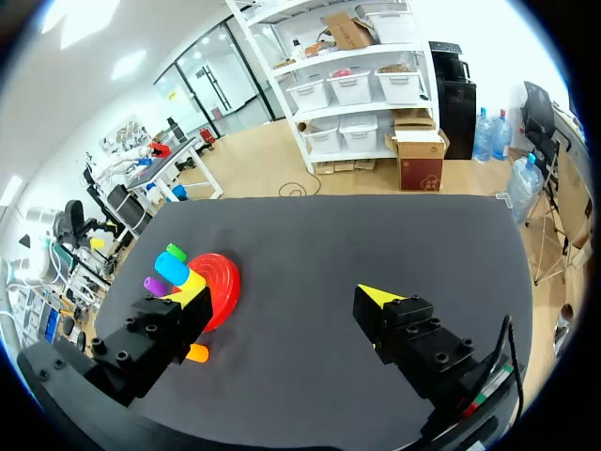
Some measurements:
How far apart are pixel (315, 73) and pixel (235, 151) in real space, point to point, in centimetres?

204.2

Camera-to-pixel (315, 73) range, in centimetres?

141.2

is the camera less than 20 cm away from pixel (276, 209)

no

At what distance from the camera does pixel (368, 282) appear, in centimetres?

26.9

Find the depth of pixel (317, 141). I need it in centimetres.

163.3

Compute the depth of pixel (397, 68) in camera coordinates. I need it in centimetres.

91.9

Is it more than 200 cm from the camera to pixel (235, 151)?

yes

